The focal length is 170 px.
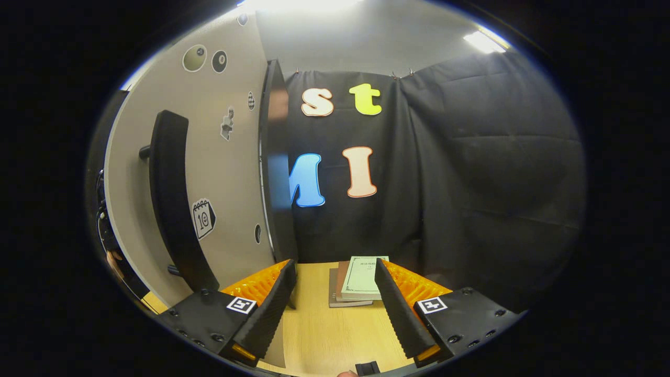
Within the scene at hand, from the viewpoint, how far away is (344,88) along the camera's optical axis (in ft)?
2.65

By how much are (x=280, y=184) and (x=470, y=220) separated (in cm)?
75.5

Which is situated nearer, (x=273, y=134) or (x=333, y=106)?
(x=273, y=134)

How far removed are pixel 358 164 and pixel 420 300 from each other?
2.525 ft

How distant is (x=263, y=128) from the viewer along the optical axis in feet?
1.12

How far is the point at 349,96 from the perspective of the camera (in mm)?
809

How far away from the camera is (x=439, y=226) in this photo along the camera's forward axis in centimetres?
65.8

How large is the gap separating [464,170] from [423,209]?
29.6 centimetres

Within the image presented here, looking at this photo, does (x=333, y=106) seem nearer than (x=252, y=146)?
No

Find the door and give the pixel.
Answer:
[230, 173]

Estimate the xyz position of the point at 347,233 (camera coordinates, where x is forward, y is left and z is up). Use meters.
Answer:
(0.795, -0.055, -0.227)

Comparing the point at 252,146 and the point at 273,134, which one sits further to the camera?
the point at 273,134

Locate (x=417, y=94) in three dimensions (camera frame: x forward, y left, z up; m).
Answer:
(0.685, -0.448, 0.608)

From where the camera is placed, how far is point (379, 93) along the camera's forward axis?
2.643 ft

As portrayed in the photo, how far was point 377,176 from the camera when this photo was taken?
0.80 metres

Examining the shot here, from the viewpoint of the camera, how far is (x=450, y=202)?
0.61 metres

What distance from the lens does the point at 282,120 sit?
534 mm

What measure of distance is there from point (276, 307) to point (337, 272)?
2.200ft
